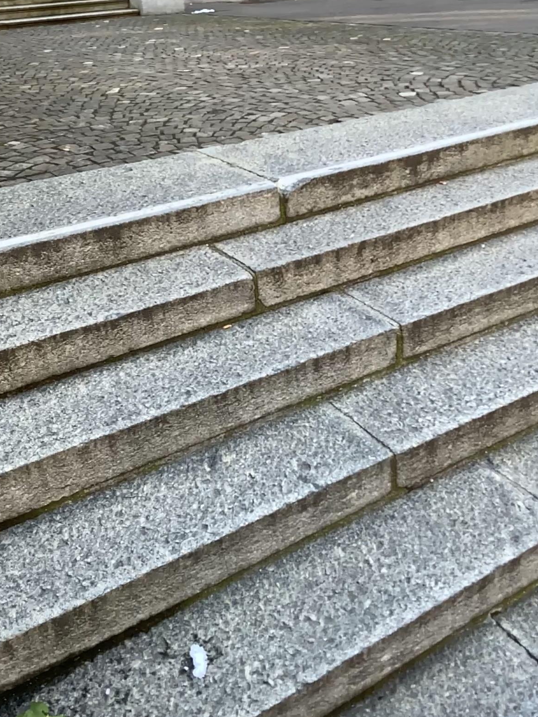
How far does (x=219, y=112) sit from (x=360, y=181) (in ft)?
4.26

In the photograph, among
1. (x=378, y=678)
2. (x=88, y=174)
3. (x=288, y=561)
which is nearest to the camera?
(x=378, y=678)

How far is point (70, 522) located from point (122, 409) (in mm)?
312

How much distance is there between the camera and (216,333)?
2236 mm

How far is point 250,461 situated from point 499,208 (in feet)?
5.15

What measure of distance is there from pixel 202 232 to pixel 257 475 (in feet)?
3.13

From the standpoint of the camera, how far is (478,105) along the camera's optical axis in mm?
3528

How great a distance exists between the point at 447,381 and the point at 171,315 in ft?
2.82

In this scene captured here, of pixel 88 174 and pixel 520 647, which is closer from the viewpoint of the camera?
pixel 520 647

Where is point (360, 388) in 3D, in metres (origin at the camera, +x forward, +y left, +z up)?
(2.20, -0.28, -0.09)

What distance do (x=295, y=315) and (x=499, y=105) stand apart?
1953 mm

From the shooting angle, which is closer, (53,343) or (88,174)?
(53,343)

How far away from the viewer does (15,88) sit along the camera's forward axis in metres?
4.74

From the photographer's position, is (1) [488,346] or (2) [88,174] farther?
(2) [88,174]

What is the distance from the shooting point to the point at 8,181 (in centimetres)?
285

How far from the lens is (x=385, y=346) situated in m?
2.24

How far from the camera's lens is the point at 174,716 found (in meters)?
1.47

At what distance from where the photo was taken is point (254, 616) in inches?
65.8

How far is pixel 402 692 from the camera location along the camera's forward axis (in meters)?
1.65

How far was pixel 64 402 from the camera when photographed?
194 cm

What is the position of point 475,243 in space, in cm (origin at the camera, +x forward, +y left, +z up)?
(271, -78, 43)

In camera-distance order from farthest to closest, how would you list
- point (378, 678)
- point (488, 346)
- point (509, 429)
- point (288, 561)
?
point (488, 346), point (509, 429), point (288, 561), point (378, 678)

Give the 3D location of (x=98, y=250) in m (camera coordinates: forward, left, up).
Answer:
(2.32, 0.54, 0.35)
